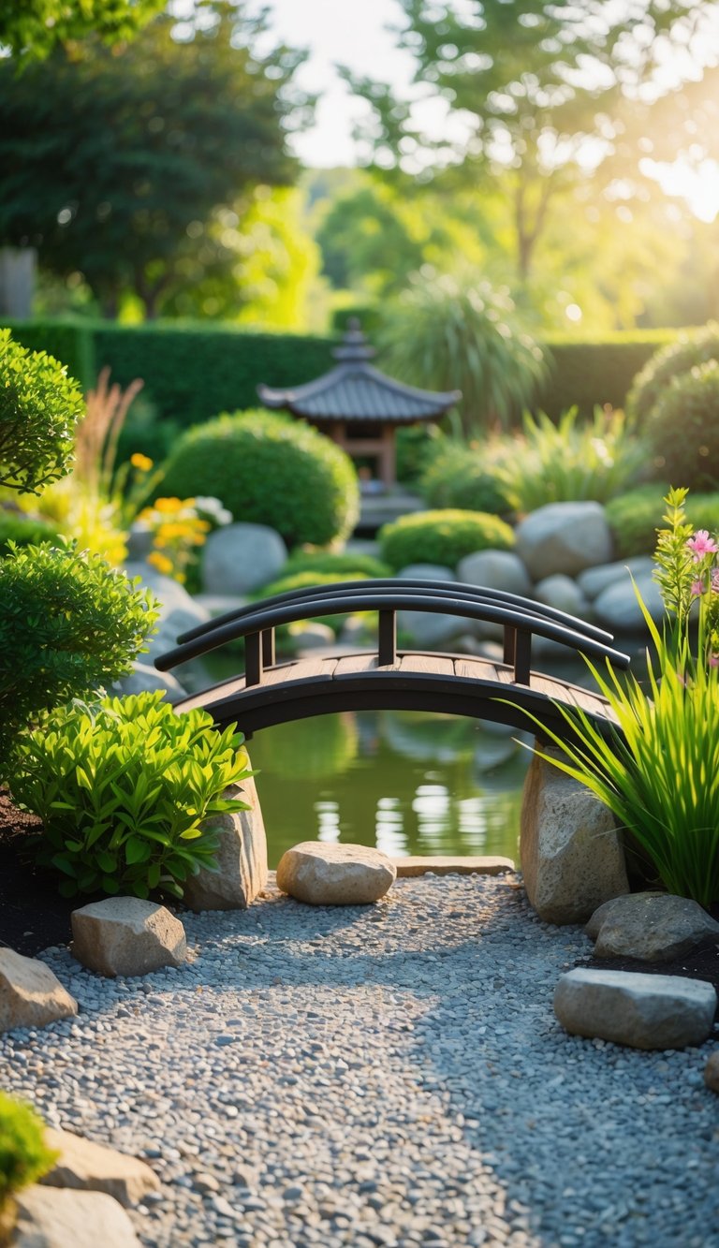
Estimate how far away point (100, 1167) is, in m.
2.475
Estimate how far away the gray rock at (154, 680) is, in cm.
634.8
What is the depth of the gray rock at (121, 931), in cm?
361.9
